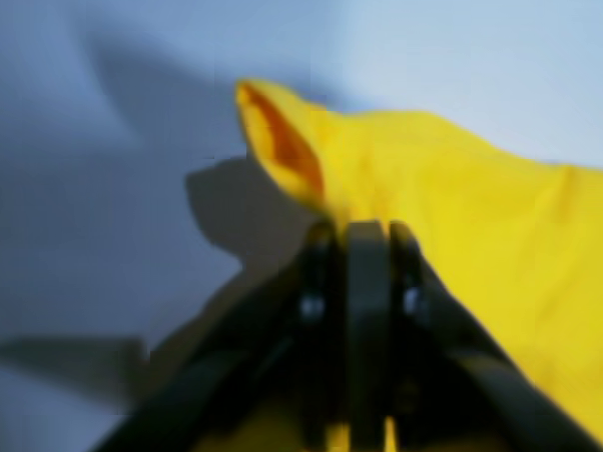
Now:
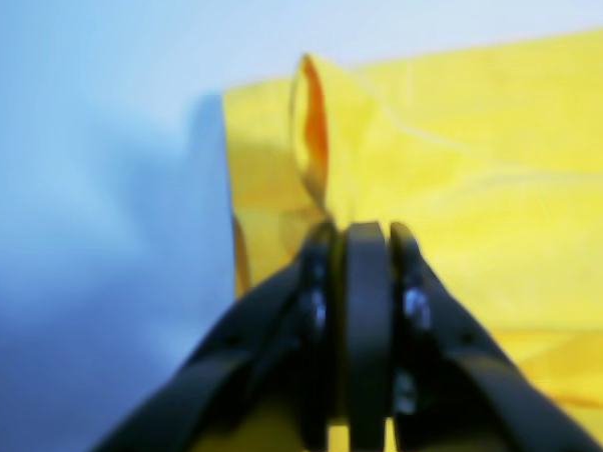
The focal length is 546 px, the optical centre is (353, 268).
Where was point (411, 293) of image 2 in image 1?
on the gripper
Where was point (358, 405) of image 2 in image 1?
on the gripper
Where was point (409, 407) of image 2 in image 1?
on the gripper
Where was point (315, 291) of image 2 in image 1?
on the gripper
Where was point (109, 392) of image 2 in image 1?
out of view
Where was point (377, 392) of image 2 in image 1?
on the gripper
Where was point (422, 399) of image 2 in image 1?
on the gripper
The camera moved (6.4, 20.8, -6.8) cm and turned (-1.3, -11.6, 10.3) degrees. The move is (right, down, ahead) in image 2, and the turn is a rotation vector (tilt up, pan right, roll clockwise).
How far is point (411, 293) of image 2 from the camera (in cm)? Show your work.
Match in image 1: it moves with the camera, so can't triangulate
Estimated depth ≈ 9.5 cm
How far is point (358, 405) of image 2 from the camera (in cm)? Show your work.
Match in image 1: it moves with the camera, so can't triangulate
Estimated depth ≈ 9.6 cm
